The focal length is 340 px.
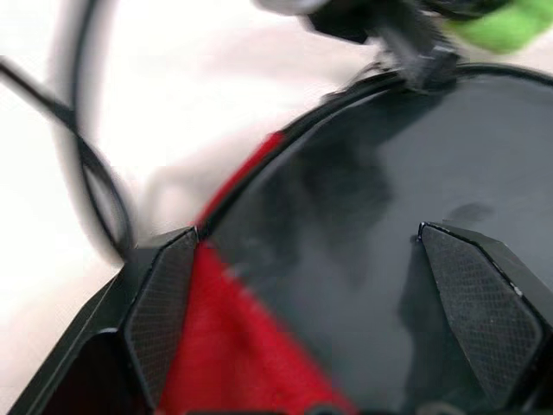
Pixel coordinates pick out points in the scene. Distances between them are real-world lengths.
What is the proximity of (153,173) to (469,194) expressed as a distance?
0.380 feet

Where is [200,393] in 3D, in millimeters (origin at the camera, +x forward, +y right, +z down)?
(79, -17, 44)

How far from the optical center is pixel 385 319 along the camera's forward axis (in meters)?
0.093

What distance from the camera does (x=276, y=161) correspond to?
0.378 feet

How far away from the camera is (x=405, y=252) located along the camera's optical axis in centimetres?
10.0

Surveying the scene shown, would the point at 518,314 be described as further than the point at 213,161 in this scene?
No

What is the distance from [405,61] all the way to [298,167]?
0.048 metres

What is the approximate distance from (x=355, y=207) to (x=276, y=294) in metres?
0.037

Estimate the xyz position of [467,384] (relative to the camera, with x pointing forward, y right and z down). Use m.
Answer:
(0.084, 0.049, 0.044)

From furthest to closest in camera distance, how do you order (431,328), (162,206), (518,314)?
(162,206)
(431,328)
(518,314)

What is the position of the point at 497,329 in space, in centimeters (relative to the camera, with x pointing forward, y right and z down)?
(6.8, 4.6, 2.5)

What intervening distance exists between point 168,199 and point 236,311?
61 millimetres

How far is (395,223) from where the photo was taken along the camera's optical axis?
10.4cm

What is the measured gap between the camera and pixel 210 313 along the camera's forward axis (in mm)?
88

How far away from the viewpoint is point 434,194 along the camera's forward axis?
10.8 centimetres

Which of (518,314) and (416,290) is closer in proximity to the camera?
(518,314)

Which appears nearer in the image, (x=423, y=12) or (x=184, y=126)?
(x=423, y=12)

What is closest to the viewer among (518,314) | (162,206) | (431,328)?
(518,314)

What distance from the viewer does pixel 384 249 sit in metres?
0.101

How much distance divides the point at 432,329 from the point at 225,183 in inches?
2.89

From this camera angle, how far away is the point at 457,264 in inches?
3.22

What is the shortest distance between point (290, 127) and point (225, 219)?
0.135 ft

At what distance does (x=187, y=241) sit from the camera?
8.9cm
